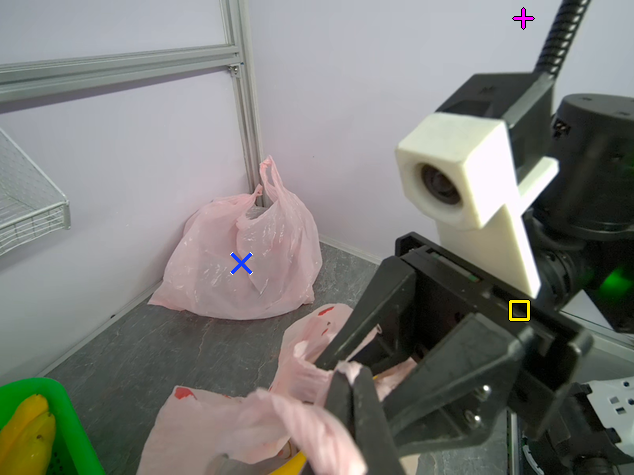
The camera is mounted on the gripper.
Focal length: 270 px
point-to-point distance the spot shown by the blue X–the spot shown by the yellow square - 54.4 centimetres
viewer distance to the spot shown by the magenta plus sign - 37.4 centimetres
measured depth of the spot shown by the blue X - 59.0 centimetres
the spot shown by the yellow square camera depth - 10.4 centimetres
